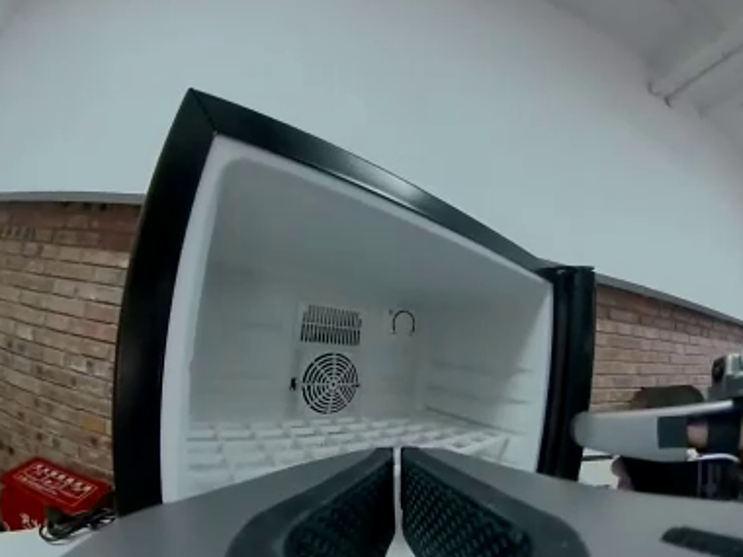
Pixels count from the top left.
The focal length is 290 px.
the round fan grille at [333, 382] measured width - 79 millimetres.
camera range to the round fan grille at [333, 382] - 371 millimetres.
